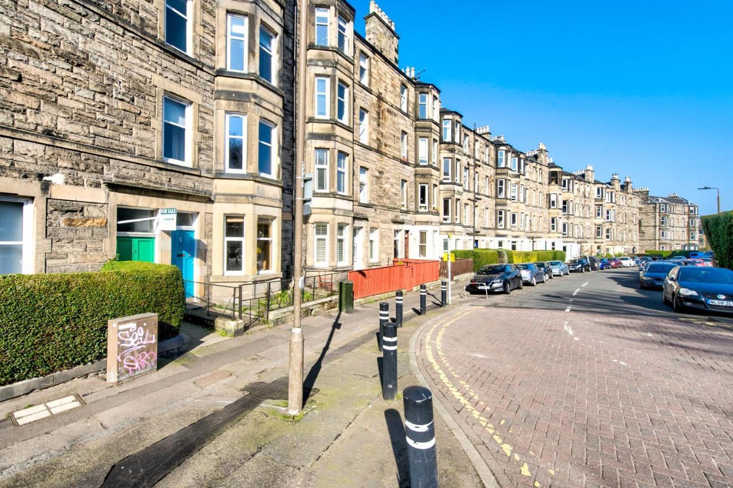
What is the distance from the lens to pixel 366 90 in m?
21.2

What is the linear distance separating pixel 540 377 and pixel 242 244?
9827mm

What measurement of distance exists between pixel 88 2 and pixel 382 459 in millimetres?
11830

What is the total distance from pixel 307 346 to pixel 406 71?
26.0 m

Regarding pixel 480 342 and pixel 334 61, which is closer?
pixel 480 342

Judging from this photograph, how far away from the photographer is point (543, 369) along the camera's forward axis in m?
7.32

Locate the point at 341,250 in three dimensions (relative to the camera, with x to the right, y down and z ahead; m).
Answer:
(-1.32, 0.36, 18.73)

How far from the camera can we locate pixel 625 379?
6.68m

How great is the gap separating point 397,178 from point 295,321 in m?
20.1

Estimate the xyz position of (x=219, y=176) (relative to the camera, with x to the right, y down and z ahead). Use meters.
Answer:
(-4.95, -2.27, 11.88)

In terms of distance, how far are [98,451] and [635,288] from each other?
29124 millimetres

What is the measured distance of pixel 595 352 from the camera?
27.7 feet

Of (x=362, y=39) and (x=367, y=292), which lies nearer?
(x=367, y=292)

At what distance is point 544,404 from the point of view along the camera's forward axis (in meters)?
5.64

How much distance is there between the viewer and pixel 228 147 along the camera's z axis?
480 inches

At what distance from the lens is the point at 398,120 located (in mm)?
24594

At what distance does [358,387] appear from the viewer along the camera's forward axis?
253 inches

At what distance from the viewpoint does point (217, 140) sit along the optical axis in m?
11.9

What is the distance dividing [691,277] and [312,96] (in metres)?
18.2

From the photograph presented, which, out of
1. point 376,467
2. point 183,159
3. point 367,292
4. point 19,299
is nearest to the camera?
point 376,467

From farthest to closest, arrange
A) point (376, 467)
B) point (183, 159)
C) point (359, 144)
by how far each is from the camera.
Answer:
point (359, 144)
point (183, 159)
point (376, 467)

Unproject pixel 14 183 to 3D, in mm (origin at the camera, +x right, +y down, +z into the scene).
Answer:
(-7414, -1277, 7445)
